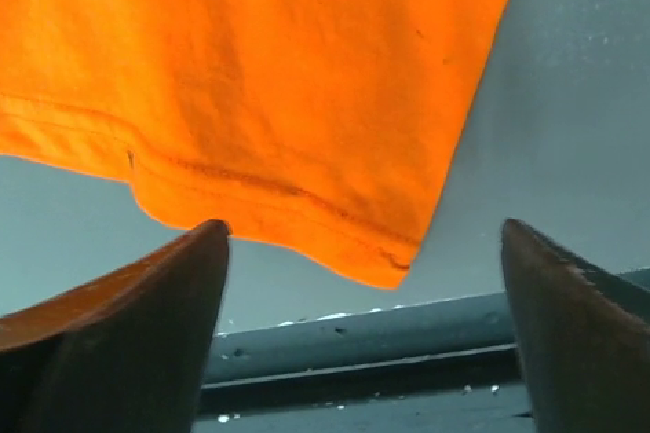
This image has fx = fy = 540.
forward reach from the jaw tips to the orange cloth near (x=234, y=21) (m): 0.046
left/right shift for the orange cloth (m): left by 0.036
